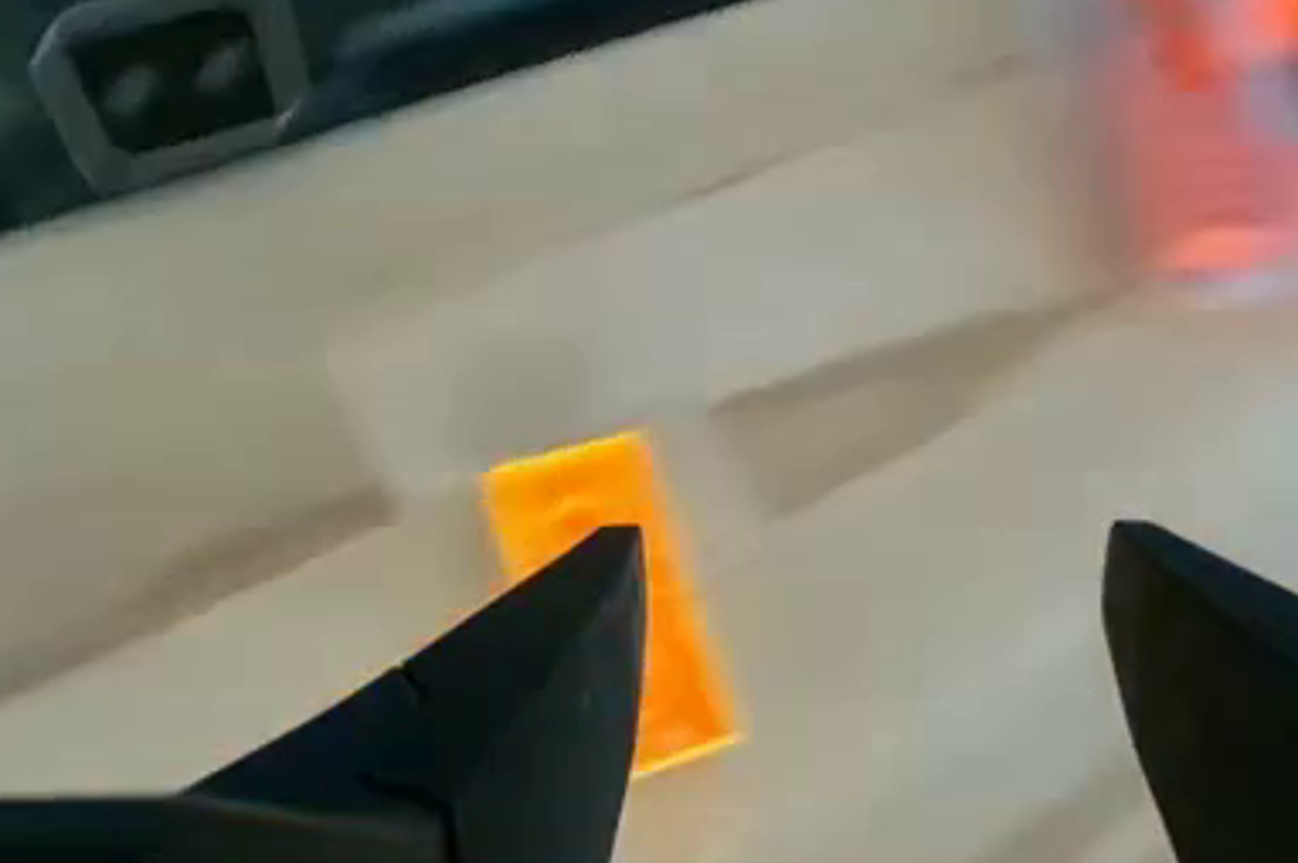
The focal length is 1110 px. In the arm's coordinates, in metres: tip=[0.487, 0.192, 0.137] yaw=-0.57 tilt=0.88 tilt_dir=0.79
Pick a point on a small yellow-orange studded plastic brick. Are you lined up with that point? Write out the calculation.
Small yellow-orange studded plastic brick: at (575, 490)
Spot straight below the gripper: (669, 777)
Error right in the picture ≈ -0.025 m
Error up in the picture ≈ 0.056 m
Picture right, in the arm's axes = (cos(yaw), sin(yaw)) = (cos(-0.57), sin(-0.57)) = (0.842, -0.540)
Picture up, in the arm's axes = (-sin(yaw), cos(yaw)) = (0.540, 0.842)
Move = error right · picture right + error up · picture up = -0.025 · (0.842, -0.540) + 0.056 · (0.540, 0.842) = (0.009, 0.061) m
Goal = tip + move = (0.487, 0.192) + (0.009, 0.061) = (0.496, 0.253) m
Distance to move = √(0.009² + 0.061²) = 0.062 m
Lined up (within 0.02 m)? 0.062 ≥ 0.02, so no
